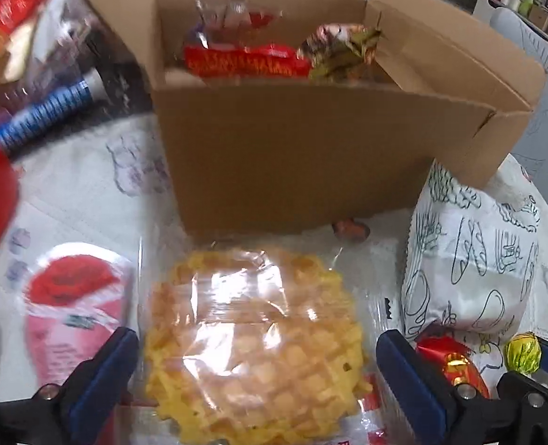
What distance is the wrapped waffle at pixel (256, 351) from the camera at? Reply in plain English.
Seen from the camera, the wrapped waffle at pixel (256, 351) lies at a depth of 8.4 centimetres.

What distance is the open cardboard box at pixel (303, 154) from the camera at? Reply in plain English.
Seen from the camera, the open cardboard box at pixel (303, 154) lies at a depth of 9.9 centimetres.

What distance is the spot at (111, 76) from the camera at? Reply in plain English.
Seen from the camera, the spot at (111, 76) lies at a depth of 23.9 centimetres.

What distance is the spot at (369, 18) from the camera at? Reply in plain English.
Seen from the camera, the spot at (369, 18) lies at a depth of 25.8 centimetres.

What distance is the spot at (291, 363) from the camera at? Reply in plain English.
Seen from the camera, the spot at (291, 363) lies at a depth of 8.3 centimetres.

